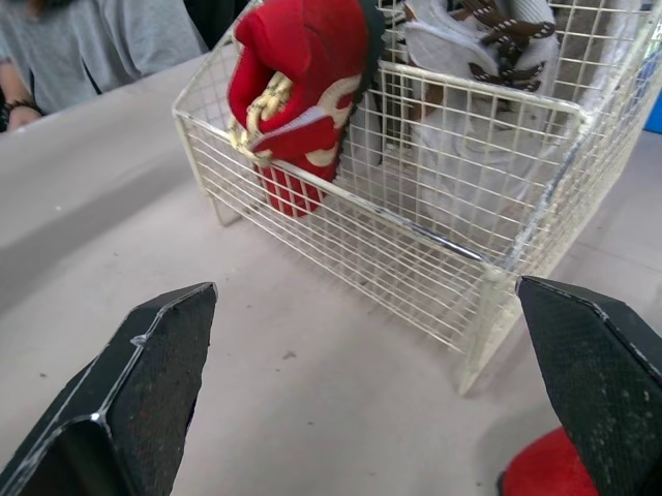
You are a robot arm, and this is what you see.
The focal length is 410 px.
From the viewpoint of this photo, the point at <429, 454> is 202 mm away.
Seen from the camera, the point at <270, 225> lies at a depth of 344 mm.
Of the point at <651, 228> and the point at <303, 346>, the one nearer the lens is the point at <303, 346>.
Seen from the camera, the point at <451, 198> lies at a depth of 243 mm.
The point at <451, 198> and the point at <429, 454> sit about 142 mm from each other.
